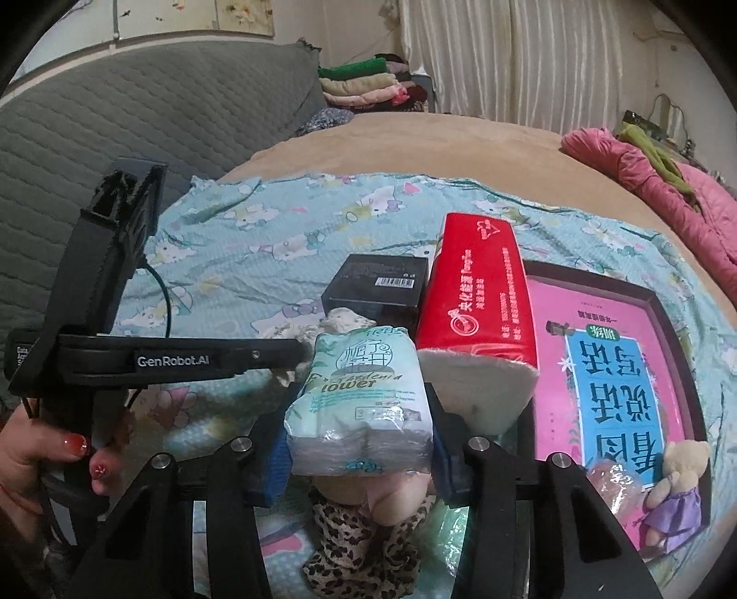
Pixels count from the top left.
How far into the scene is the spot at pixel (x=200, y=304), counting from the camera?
about 31.1 cm
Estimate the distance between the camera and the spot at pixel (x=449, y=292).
about 17.0 cm
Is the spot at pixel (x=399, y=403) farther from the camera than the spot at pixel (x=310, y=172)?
no
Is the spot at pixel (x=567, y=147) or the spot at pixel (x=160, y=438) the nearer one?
the spot at pixel (x=160, y=438)
